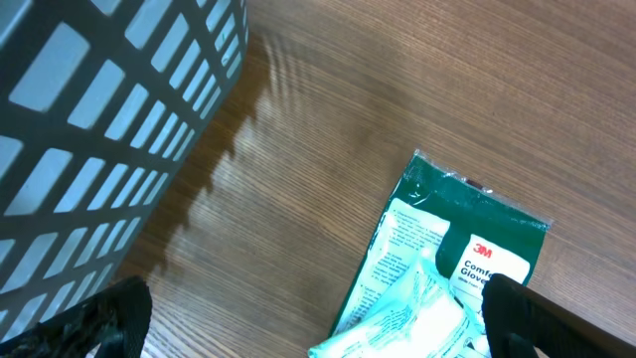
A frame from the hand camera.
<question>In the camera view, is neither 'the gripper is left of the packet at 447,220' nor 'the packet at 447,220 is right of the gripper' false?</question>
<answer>yes</answer>
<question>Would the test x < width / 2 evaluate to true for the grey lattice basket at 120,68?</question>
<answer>yes</answer>
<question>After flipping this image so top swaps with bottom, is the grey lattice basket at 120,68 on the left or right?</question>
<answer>left</answer>
